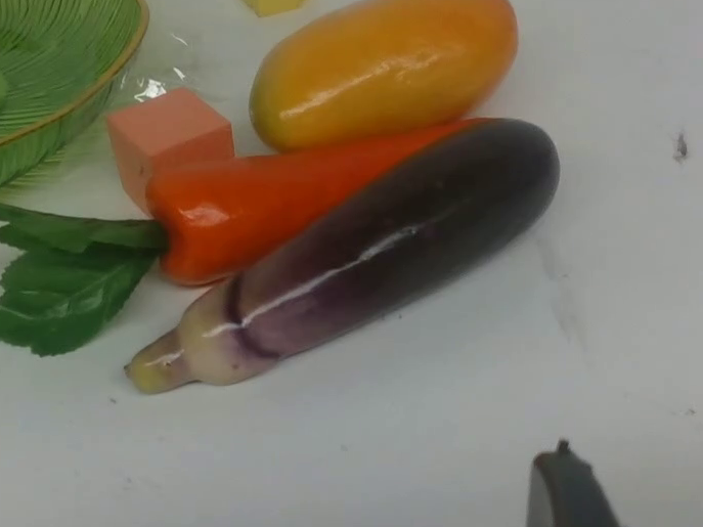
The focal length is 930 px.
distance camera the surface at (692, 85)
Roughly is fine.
Looking through the camera, the surface at (692, 85) is about 419 mm away.
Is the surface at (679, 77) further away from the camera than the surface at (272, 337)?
yes
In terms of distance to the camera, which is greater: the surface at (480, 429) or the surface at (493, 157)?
Between the surface at (480, 429) and the surface at (493, 157), the object deeper in the scene is the surface at (493, 157).
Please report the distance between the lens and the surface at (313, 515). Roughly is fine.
The surface at (313, 515) appears at a camera distance of 252 mm.
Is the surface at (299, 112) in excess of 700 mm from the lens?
no
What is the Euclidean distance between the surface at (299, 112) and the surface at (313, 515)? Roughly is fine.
The distance from the surface at (299, 112) to the surface at (313, 515) is 157 mm.
